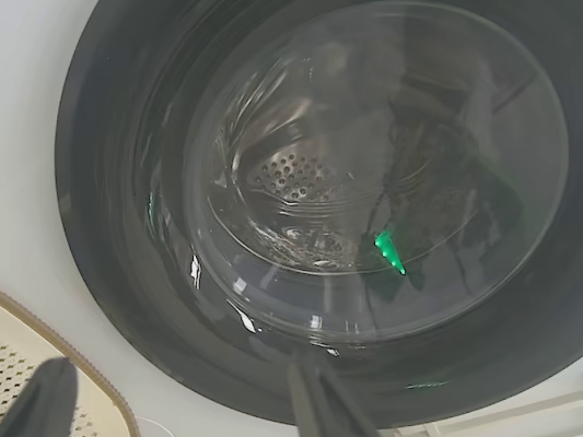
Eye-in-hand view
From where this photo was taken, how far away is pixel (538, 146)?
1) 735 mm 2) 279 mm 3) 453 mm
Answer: 3
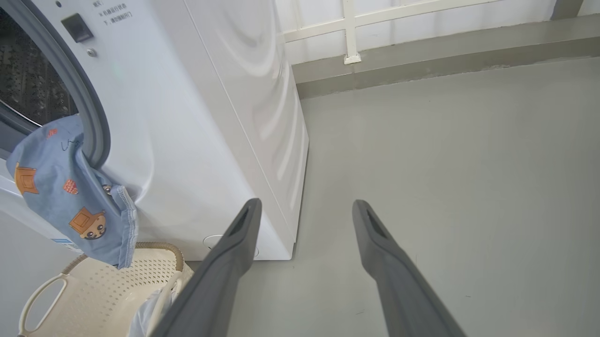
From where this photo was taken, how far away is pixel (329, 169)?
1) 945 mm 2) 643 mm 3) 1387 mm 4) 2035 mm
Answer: 2
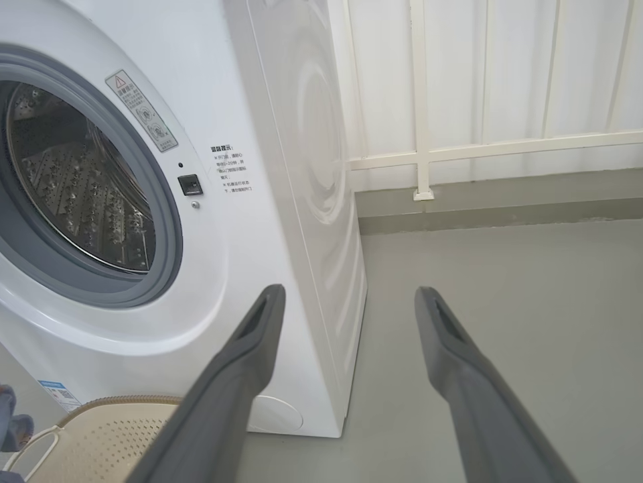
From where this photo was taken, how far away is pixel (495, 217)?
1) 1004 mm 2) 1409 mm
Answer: 1
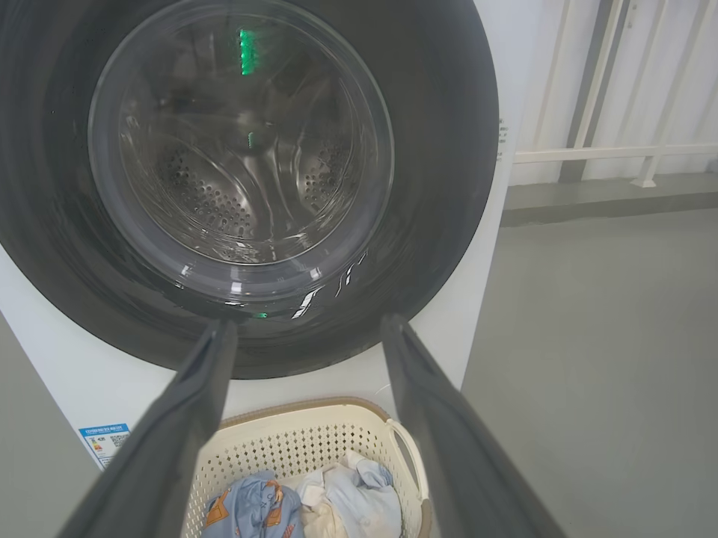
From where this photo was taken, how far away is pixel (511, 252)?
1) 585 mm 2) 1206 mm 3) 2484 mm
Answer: 2
